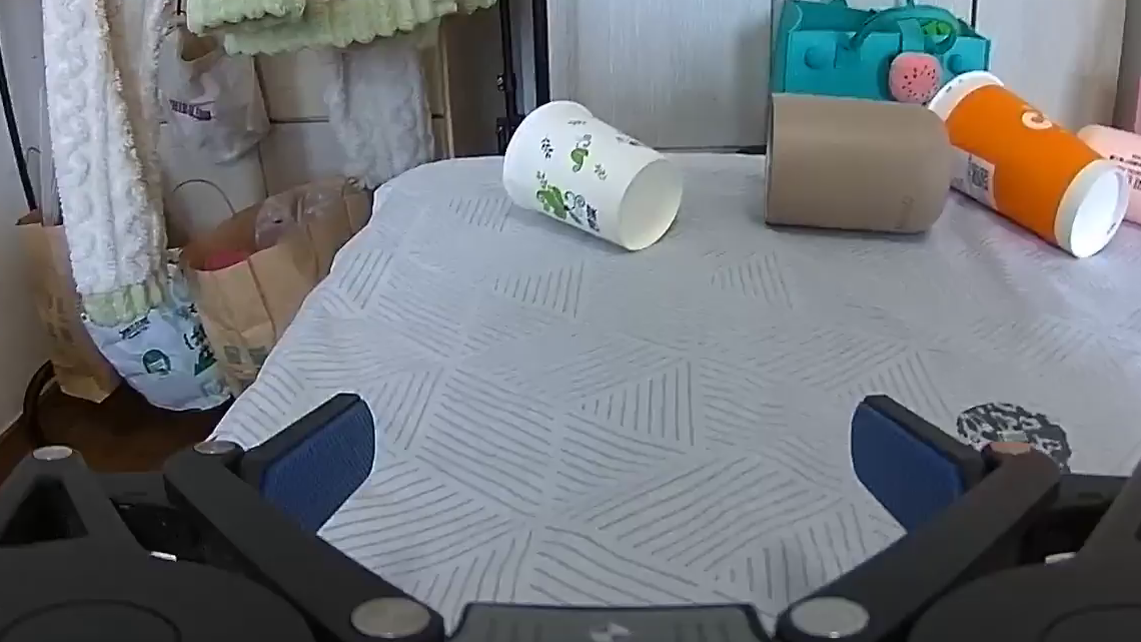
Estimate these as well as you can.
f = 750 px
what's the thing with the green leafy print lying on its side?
it's a paper cup.
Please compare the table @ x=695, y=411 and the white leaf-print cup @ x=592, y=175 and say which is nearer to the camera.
The table.
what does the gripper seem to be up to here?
it looks like it's open and getting ready to pick up one of the cups lying on the table.
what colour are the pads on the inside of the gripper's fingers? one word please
blue
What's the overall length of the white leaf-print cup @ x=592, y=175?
10.2 cm.
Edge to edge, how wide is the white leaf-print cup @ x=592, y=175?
5.7 cm.
